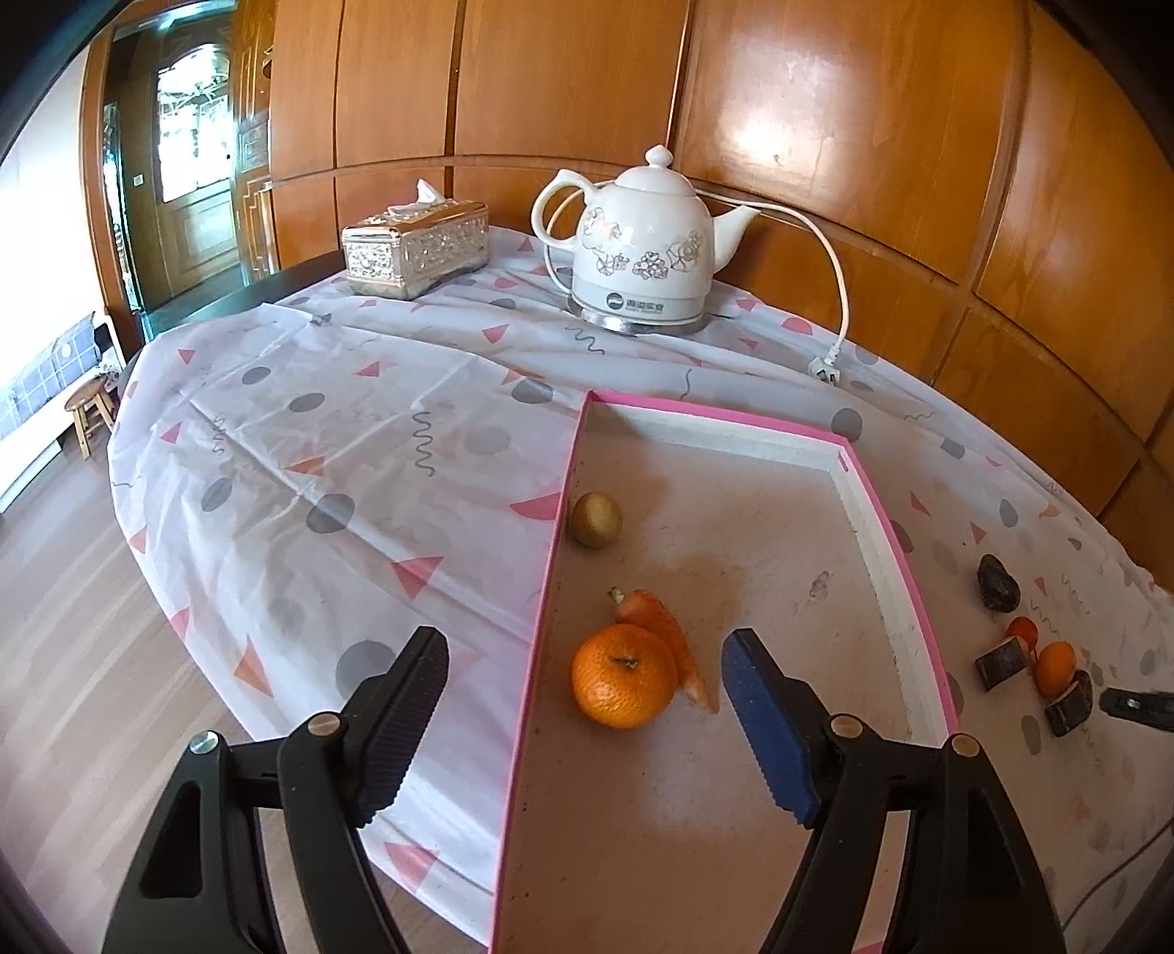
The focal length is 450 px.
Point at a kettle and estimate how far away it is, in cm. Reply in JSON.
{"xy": [638, 246], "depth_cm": 36.3}
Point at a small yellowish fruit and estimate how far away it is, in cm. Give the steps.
Location: (596, 521)
Endpoints: (589, 548), (602, 493)
Size in pixels = sqrt((602 - 589)**2 + (548 - 493)**2) = 57 px
Actual size ~ 2.7 cm
Distance from the camera = focal length * actual size / size in pixels = 450 * 2.7 / 57 = 21.3 cm
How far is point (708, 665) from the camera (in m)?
0.184
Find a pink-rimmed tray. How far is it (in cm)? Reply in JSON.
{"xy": [891, 565], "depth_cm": 20.8}
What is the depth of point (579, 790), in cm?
14.3
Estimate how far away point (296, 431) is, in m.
0.274
